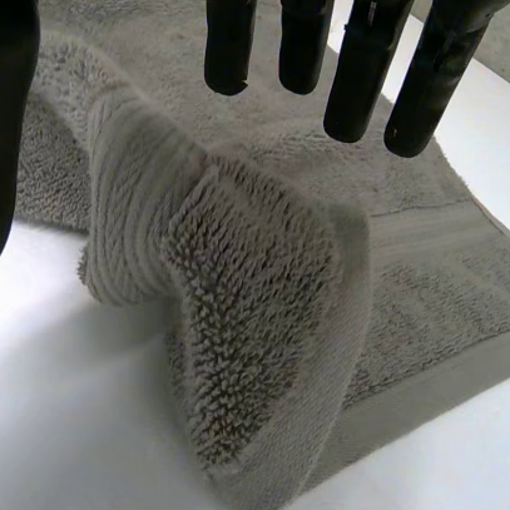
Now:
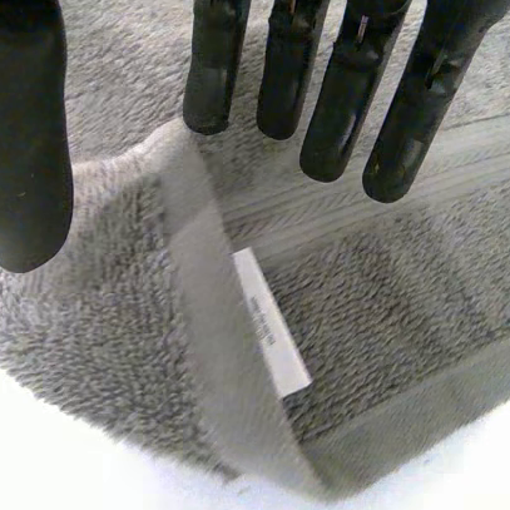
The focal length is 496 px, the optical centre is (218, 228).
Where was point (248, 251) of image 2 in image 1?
moved
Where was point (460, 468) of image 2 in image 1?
[345, 502]
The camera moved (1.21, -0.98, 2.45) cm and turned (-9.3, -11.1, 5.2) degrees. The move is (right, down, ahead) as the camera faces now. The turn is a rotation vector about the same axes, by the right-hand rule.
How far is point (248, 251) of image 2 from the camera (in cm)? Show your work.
Match in image 1: it moved, so can't triangulate
Depth ≈ 16.6 cm
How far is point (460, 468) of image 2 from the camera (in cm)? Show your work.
Match in image 1: (345, 502)
Lens distortion: small
Corrected for the turn = (345, 502) rotated by (9.3, 11.1, -5.2) degrees = (462, 404)
Parallax in y = 404 - 468 = -64 px
Pixels from centre = 404 - 228 = 176 px
Depth = (focal length · move down - pixels from centre · move ahead) / parallax = (496 · (-0.98) - 176 · 2.45) / (-64) = (-486.08 - 431.2) / (-64) = -917.28 / (-64) = 14.3 cm
